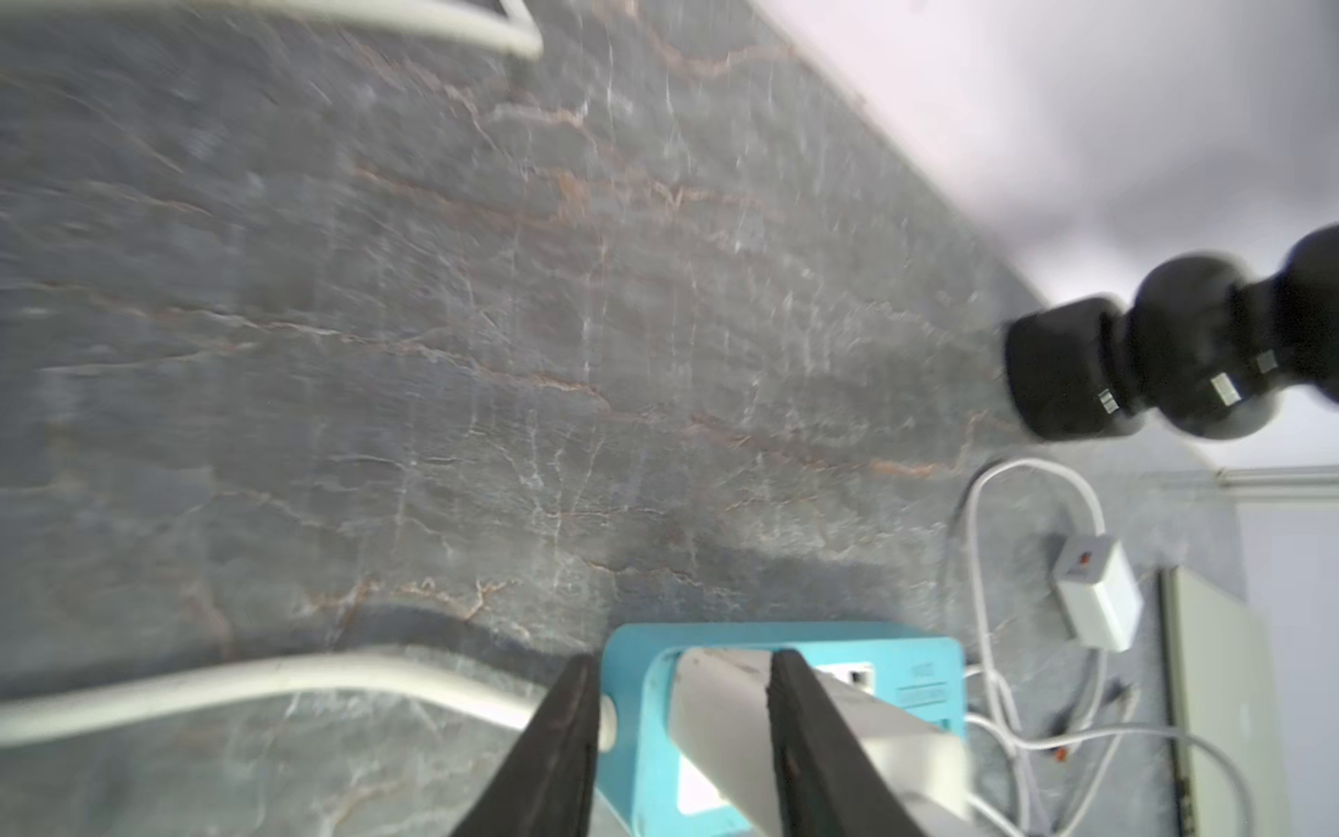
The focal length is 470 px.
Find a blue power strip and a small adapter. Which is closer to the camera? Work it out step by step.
Blue power strip: at (913, 660), depth ≈ 18.6 cm
Small adapter: at (1095, 577), depth ≈ 30.4 cm
Comparison: 18.6 < 30.4
Closer: blue power strip
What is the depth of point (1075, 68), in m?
0.277
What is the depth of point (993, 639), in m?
0.278
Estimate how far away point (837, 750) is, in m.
0.062
